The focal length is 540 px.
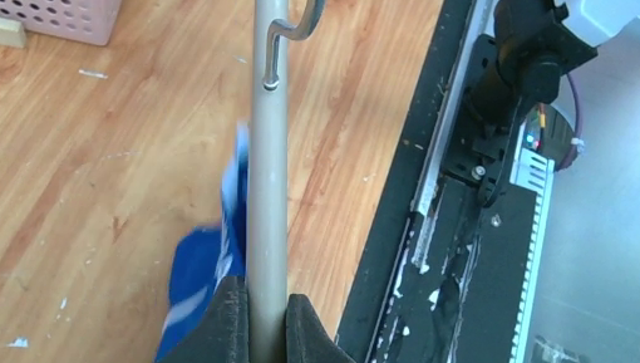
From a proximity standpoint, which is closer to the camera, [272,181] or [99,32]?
[272,181]

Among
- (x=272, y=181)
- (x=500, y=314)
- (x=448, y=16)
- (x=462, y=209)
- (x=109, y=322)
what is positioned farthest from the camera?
(x=448, y=16)

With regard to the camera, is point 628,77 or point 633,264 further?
point 628,77

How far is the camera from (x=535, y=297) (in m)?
0.51

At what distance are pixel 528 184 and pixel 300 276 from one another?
265 mm

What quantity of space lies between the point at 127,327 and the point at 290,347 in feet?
1.13

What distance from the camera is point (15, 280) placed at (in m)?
0.40

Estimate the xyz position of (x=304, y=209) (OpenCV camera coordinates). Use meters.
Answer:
(-0.015, 0.026, 0.493)

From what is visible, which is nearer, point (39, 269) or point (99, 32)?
point (39, 269)

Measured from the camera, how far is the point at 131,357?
0.39 meters

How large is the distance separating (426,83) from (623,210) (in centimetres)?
24.4

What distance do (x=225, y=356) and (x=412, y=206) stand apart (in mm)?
450

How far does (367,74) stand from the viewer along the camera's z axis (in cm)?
58.8

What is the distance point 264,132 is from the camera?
0.14 meters

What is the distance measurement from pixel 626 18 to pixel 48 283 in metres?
0.50

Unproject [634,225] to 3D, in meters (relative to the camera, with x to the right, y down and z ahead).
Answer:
(0.324, 0.047, 0.583)

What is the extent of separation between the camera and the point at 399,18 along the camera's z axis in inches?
25.18

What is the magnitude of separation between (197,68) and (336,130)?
5.88 inches

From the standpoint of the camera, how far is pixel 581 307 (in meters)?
0.52

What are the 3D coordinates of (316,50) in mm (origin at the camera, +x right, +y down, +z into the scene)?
(-5, -136, 585)

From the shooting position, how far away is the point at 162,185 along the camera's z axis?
467 millimetres

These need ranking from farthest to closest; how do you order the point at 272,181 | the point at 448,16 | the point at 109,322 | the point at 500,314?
the point at 448,16
the point at 500,314
the point at 109,322
the point at 272,181

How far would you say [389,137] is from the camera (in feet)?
1.83
